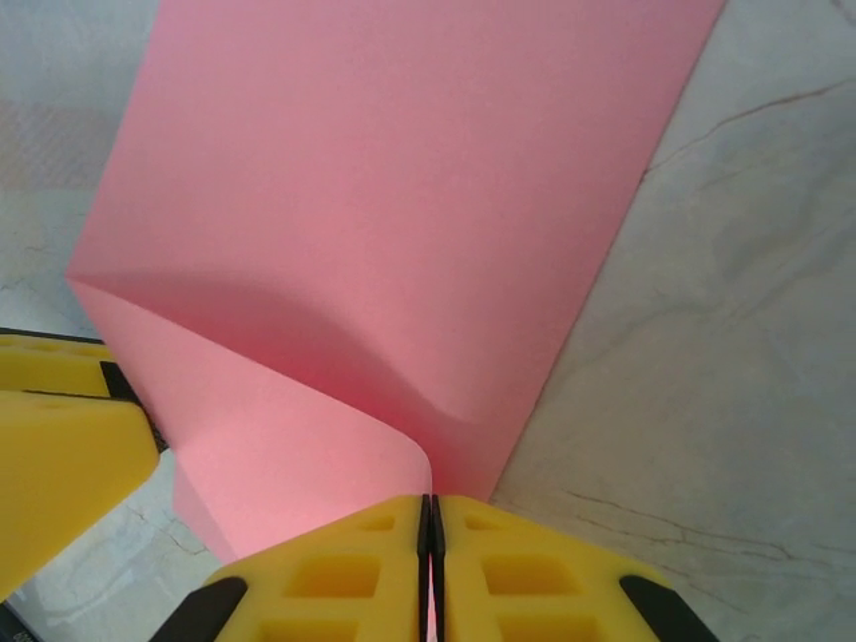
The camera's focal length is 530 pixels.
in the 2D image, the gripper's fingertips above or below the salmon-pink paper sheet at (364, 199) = below
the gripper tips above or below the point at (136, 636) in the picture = above
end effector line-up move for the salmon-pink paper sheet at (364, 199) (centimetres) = 1.2 to the left, 5.0 up
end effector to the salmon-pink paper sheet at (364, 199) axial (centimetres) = 2.9
